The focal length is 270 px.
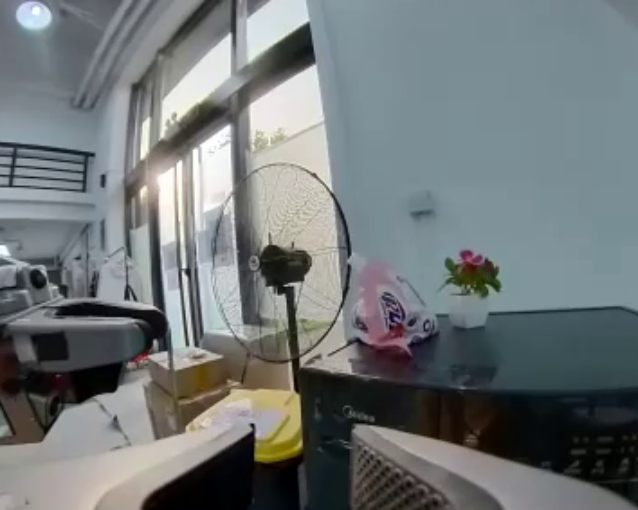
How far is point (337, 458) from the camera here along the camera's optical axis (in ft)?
1.050

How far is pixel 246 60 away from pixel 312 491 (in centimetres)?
270.4

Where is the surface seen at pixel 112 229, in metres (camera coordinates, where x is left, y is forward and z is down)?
(2.768, 3.150, -0.421)

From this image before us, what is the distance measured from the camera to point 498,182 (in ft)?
2.674

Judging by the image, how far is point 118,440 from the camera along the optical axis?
1244 millimetres

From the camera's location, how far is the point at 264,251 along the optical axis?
1073mm

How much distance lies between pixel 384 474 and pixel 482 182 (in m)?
0.988

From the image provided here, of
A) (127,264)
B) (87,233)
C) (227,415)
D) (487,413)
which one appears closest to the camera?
(487,413)

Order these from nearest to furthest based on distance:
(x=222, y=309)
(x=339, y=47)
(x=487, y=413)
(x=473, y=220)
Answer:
(x=487, y=413) < (x=473, y=220) < (x=339, y=47) < (x=222, y=309)

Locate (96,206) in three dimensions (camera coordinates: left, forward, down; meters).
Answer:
(3.398, 3.488, -0.861)

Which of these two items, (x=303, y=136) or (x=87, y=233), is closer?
(x=303, y=136)

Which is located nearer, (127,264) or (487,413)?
(487,413)

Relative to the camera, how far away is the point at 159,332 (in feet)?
0.617

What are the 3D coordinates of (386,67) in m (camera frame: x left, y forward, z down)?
(-0.278, 1.017, -0.768)

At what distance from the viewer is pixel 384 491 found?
0.067 m

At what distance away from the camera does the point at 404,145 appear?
99.2 centimetres

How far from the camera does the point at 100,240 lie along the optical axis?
330.5cm

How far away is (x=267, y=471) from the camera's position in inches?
22.57

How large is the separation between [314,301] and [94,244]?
4184 millimetres

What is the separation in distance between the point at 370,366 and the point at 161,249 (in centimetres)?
298.3

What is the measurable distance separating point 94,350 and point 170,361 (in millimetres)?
887

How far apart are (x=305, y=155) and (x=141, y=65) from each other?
374.5cm

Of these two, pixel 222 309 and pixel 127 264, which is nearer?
pixel 222 309
